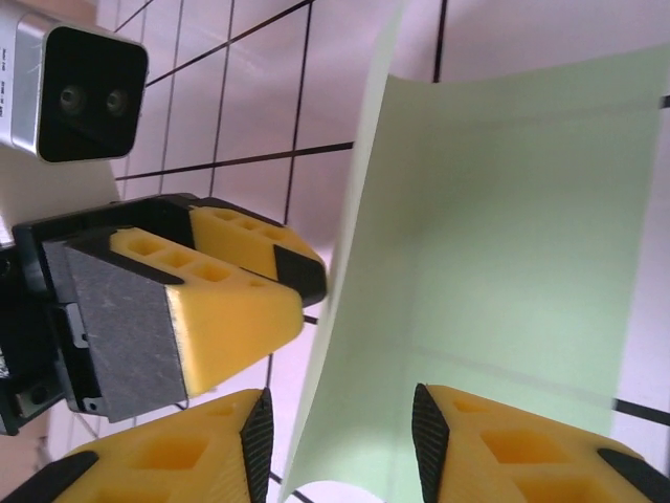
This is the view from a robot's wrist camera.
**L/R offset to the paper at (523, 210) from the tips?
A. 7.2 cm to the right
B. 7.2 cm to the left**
A

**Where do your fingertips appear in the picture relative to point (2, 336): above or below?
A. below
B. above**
A

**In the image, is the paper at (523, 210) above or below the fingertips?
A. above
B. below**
A

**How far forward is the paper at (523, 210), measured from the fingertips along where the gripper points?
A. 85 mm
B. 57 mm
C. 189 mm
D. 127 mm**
A

